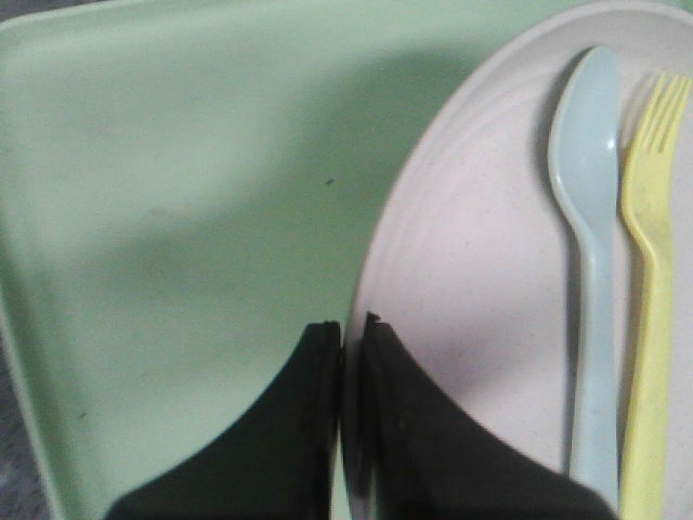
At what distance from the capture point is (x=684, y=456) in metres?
0.192

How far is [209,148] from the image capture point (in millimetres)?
228

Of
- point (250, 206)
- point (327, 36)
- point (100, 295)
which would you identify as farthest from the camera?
point (327, 36)

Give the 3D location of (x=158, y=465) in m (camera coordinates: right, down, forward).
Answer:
(-0.072, 0.087, 0.204)

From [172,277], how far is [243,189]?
0.047 meters

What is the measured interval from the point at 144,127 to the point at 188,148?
1.9 centimetres

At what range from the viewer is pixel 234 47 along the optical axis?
0.238 meters

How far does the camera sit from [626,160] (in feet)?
0.603

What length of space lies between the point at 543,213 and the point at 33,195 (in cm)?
18.7

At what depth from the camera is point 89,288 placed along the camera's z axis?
20.7 centimetres

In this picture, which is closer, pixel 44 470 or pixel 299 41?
pixel 44 470

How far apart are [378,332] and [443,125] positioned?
0.063 m

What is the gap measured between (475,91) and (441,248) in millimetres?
45

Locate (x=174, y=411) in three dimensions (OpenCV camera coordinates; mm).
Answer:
(-67, 68, 209)

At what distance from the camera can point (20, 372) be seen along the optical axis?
18.7 cm

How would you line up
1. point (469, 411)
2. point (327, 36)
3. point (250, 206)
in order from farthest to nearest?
point (327, 36), point (250, 206), point (469, 411)

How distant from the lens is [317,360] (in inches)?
3.91

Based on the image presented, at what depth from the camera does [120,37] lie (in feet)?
0.734

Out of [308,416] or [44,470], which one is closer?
[308,416]

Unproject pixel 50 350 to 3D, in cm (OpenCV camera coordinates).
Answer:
(-11.0, 4.3, 19.9)

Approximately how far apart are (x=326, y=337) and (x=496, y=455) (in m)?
0.048

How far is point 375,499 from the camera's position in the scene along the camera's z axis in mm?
88

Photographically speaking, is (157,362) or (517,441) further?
(157,362)
